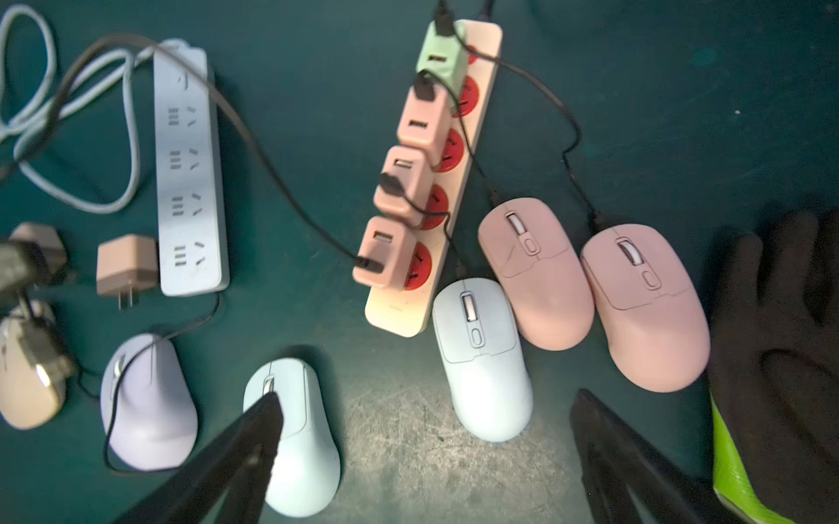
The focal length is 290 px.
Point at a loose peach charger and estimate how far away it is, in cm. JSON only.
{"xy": [126, 263], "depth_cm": 27.2}
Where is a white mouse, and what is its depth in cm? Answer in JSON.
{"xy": [480, 357], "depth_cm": 20.5}
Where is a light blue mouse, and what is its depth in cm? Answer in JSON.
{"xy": [290, 436], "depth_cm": 21.7}
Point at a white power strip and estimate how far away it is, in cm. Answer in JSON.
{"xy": [190, 181], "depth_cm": 27.1}
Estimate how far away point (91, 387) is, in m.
0.286
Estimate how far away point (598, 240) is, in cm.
21.6
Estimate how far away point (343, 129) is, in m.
0.293
